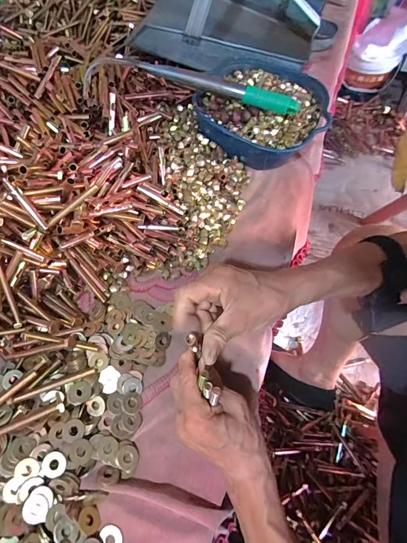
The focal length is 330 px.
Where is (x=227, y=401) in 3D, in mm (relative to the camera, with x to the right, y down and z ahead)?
(20, 136, 362)

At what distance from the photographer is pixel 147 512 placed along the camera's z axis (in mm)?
365

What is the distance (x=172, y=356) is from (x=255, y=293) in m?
0.16

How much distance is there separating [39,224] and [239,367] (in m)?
0.33

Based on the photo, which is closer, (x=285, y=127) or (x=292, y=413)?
(x=285, y=127)

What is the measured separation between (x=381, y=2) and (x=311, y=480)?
1.74 metres

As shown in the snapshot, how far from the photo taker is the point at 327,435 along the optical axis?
783 millimetres

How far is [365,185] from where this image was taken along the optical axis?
1.25 meters

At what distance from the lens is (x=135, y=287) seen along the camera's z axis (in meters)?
0.49

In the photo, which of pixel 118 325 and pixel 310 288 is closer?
pixel 310 288

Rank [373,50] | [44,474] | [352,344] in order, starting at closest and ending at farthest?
[44,474] < [352,344] < [373,50]

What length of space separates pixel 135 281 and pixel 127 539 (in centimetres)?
30.2

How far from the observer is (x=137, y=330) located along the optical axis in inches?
17.48

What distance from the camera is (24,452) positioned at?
0.35 metres

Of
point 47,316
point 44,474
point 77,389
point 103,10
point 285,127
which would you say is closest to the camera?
point 44,474

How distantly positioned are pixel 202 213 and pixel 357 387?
646 millimetres

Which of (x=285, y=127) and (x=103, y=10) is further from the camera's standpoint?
(x=103, y=10)

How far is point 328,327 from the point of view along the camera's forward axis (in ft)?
2.19

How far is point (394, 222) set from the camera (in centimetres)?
116.2

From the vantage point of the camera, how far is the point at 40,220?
42.5cm

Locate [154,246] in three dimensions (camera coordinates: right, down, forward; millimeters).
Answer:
(-80, -38, 496)

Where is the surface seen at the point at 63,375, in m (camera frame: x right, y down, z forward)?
(-0.182, 0.132, 0.408)

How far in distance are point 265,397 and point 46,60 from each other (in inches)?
33.47
